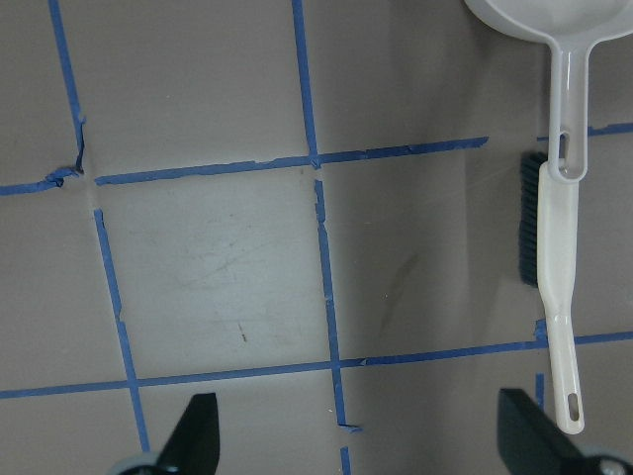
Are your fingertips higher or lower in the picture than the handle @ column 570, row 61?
Lower.

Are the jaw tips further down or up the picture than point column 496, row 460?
Up.

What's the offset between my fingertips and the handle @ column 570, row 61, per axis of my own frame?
Right 0.207 m, then up 0.185 m, then forward 0.268 m.

